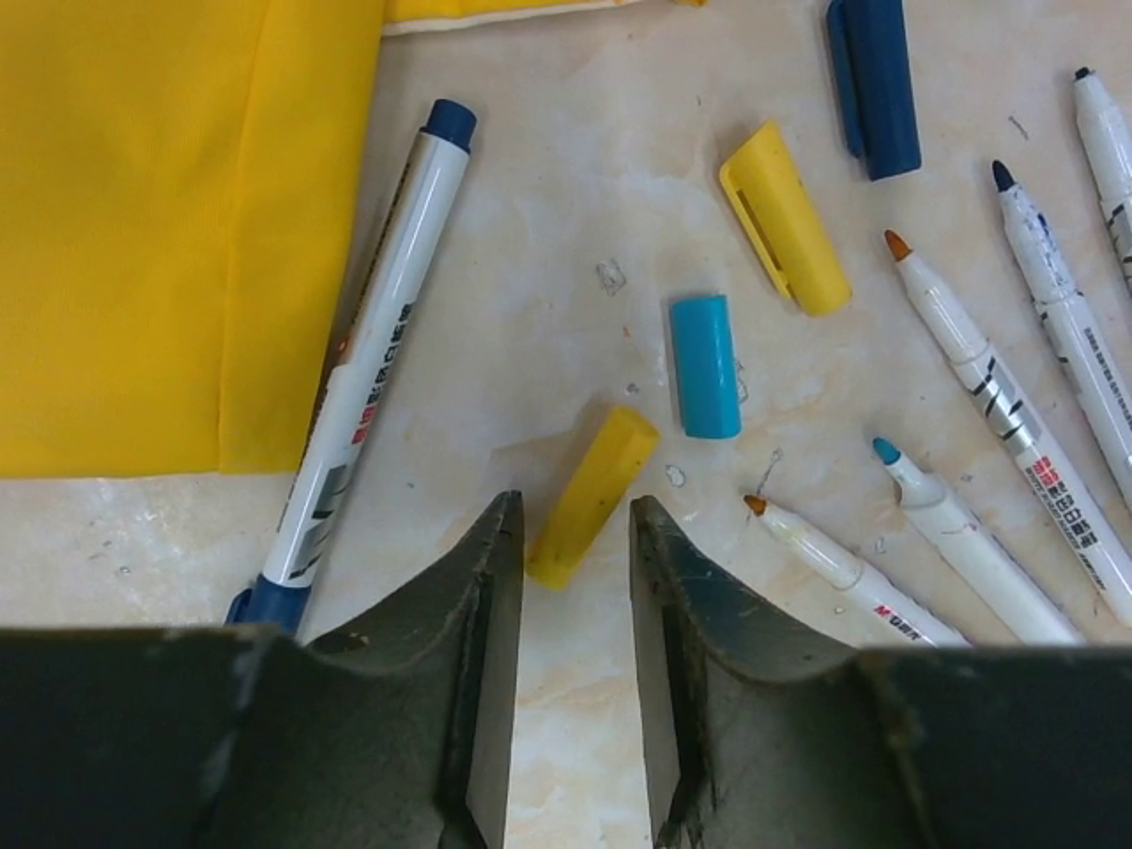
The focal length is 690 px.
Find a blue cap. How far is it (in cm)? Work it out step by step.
Location: (701, 328)
Edges: (697, 297), (714, 437)
Size in pixels = √((714 − 697)² + (437 − 297)²) = 141 px
Physical size ≈ 3.0 cm
Depth = focal length × physical size / size in pixels = 690 × 3.0 / 141 = 14.7 cm
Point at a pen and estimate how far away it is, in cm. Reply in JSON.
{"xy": [980, 370], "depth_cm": 16.0}
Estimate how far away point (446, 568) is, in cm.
10.2
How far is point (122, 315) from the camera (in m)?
0.12
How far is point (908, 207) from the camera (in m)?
0.16
